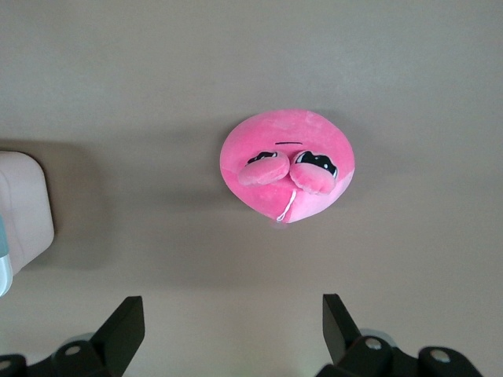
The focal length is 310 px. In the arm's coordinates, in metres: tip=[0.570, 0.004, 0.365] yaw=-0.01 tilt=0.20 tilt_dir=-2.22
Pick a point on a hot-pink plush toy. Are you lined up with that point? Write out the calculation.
Hot-pink plush toy: at (287, 161)
Spot straight below the gripper: (264, 188)
Error right in the picture ~ 0.028 m
Error up in the picture ~ 0.041 m
Picture right, in the arm's axes = (cos(yaw), sin(yaw)) = (cos(-0.01), sin(-0.01)) = (1.000, -0.010)
Picture up, in the arm's axes = (-sin(yaw), cos(yaw)) = (0.010, 1.000)
Move = error right * picture right + error up * picture up = 0.028 * (1.000, -0.010) + 0.041 * (0.010, 1.000) = (0.028, 0.041) m
Target = tip + move = (0.570, 0.004) + (0.028, 0.041) = (0.598, 0.045) m
Length of the move = sqrt(0.028**2 + 0.041**2) = 0.050 m
Lined up (within 0.02 m)? 0.050 >= 0.02, so no
